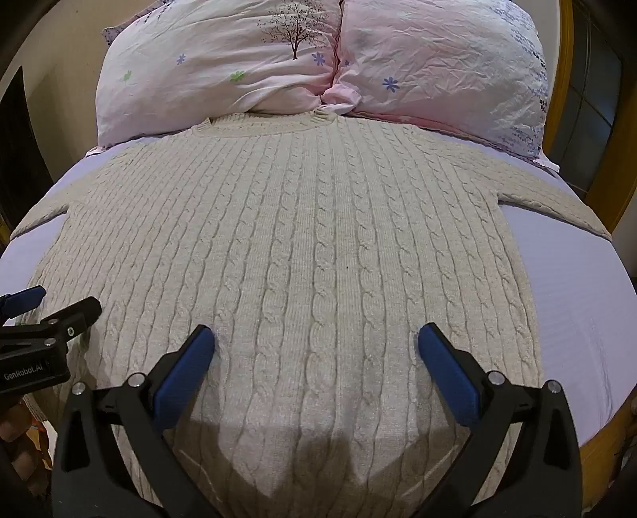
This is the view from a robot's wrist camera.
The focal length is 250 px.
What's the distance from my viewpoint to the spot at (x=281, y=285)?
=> 12.8 centimetres
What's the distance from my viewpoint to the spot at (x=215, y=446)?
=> 7.6 centimetres
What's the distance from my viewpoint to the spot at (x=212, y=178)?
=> 19.7 centimetres
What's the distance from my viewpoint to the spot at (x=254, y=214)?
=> 16.3 centimetres
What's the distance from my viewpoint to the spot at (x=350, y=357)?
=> 10.5 centimetres
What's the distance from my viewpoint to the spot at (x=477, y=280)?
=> 12.9 centimetres
